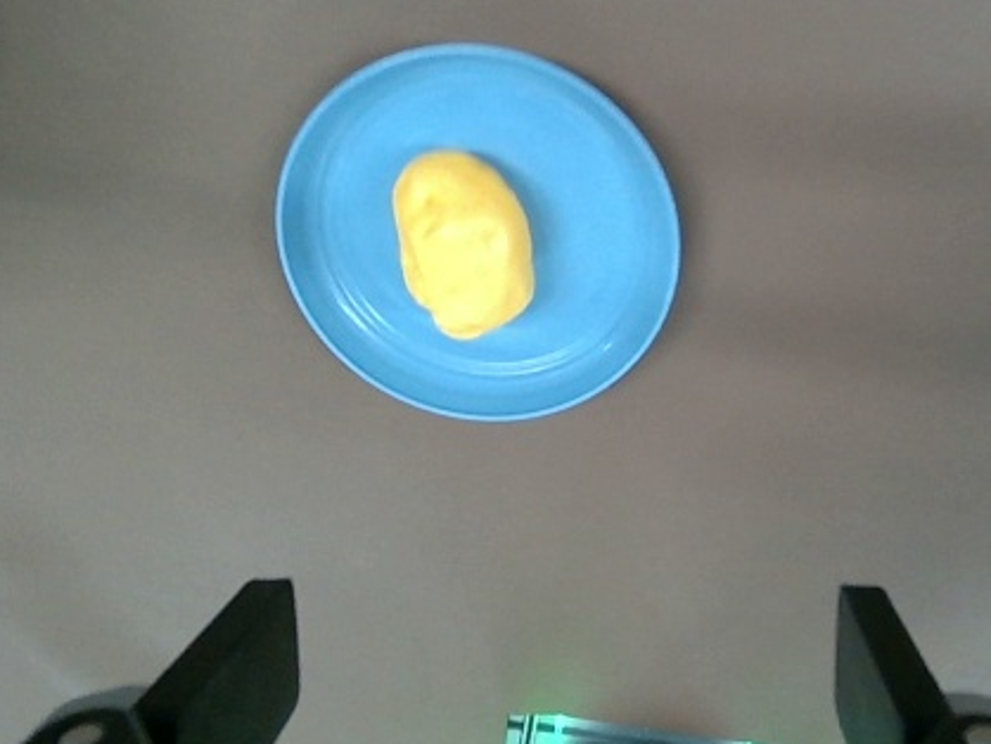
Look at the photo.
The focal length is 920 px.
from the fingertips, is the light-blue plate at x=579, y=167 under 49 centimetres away Yep.
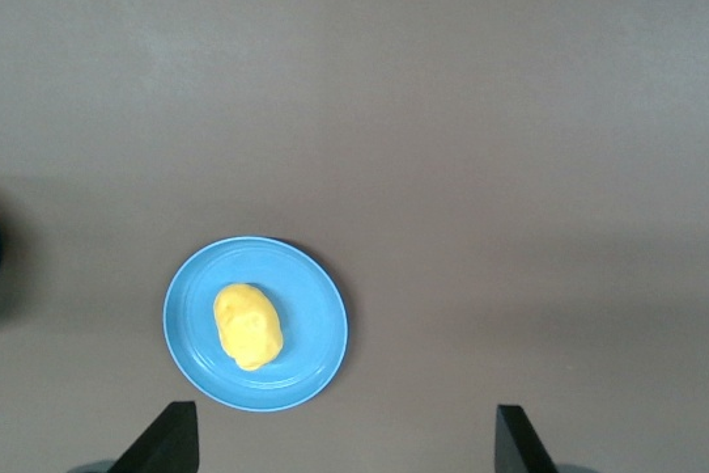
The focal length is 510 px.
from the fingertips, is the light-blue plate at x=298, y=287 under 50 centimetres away Yep.
